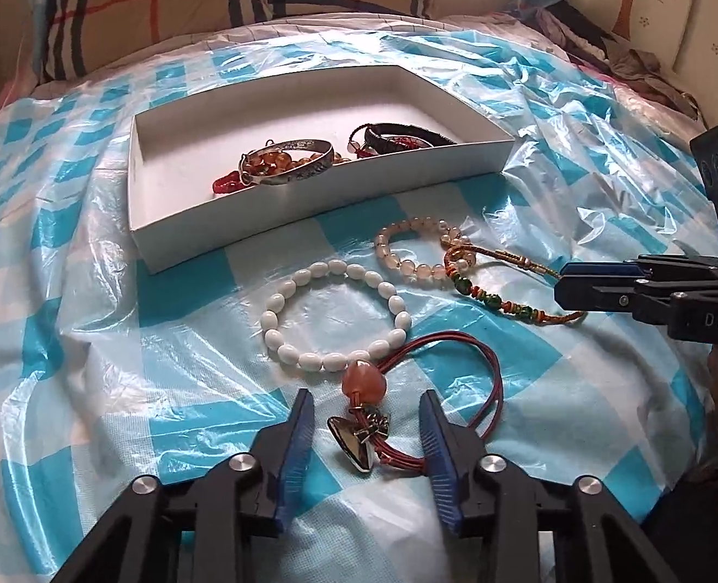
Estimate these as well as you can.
- Is the distance from the camera to the surface at column 123, row 507 smaller than the distance from the camera to the surface at column 539, row 371?
(1) No (2) Yes
- 2
- Tell me the distance from the camera to the surface at column 623, row 168.
(1) 435 mm (2) 203 mm (3) 636 mm (4) 297 mm
- 4
- Please compare the surface at column 219, row 213 and the surface at column 585, row 469 and say which is nearer to the camera.
(1) the surface at column 219, row 213 (2) the surface at column 585, row 469
- 2
- Would the surface at column 201, row 228 be more than 80 mm from the camera in this shot?
(1) Yes (2) No
- 1
- If you measured straight from the surface at column 123, row 507 to the surface at column 201, row 228 with a ruler, what would you get?
(1) 144 mm (2) 276 mm (3) 527 mm (4) 76 mm
- 1
- Distance of the surface at column 623, row 168 relative to the surface at column 455, row 304?
(1) 346 mm (2) 639 mm (3) 1181 mm
- 1
